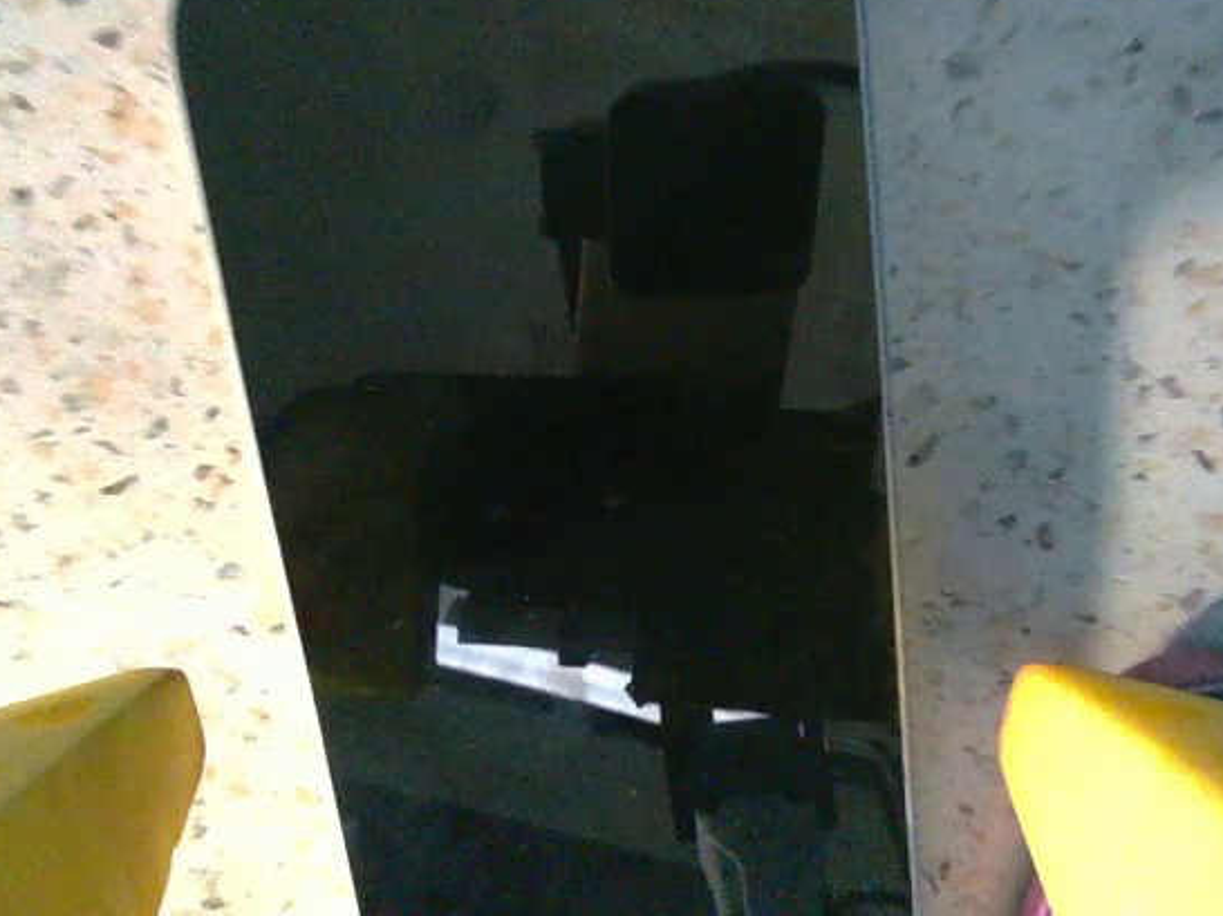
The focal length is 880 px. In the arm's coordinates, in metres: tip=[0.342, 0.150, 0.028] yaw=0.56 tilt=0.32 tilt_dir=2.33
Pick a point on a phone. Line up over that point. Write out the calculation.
Phone: pixel (540, 290)
Where the gripper would land: (606, 644)
Error right in the image: about -0.008 m
Error up in the image: about 0.044 m
Image right, in the arm's axes = (cos(yaw), sin(yaw)) = (cos(0.56), sin(0.56)) = (0.847, 0.531)
Image up, in the arm's axes = (-sin(yaw), cos(yaw)) = (-0.531, 0.847)
Move = error right * image right + error up * image up = -0.008 * (0.847, 0.531) + 0.044 * (-0.531, 0.847) = (-0.030, 0.033) m
Target = tip + move = (0.342, 0.150) + (-0.030, 0.033) = (0.312, 0.183) m
Distance to move = sqrt((-0.030)^2 + 0.033^2) = 0.045 m
Lined up before the move (within 0.02 m)? 0.045 >= 0.02, so no
